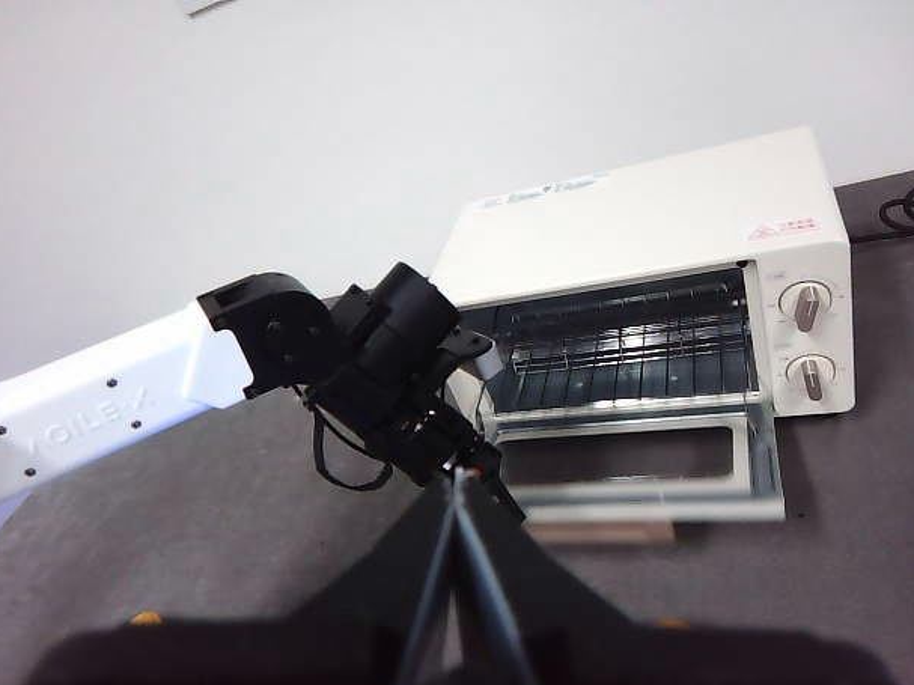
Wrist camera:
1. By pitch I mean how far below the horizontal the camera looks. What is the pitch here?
34°
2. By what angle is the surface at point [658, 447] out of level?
0°
